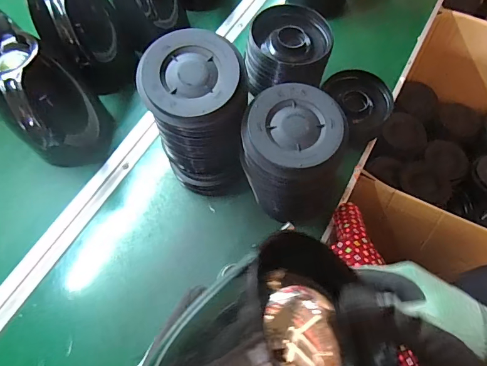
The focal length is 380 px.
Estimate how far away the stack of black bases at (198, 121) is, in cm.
52.3
